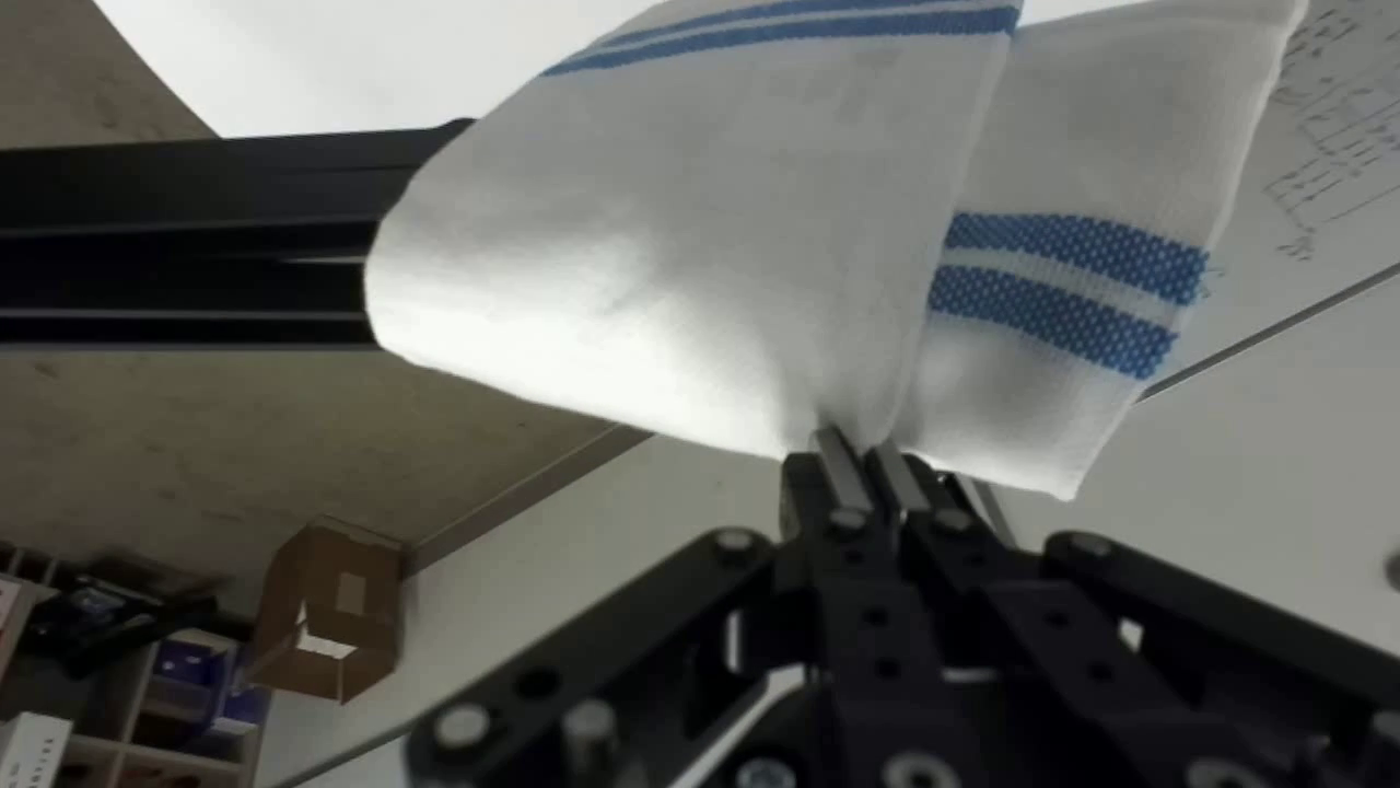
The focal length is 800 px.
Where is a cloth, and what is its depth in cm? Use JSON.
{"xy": [658, 253], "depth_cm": 16.8}
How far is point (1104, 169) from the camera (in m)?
0.16
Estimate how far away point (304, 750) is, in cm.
214.9
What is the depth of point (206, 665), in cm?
229.3
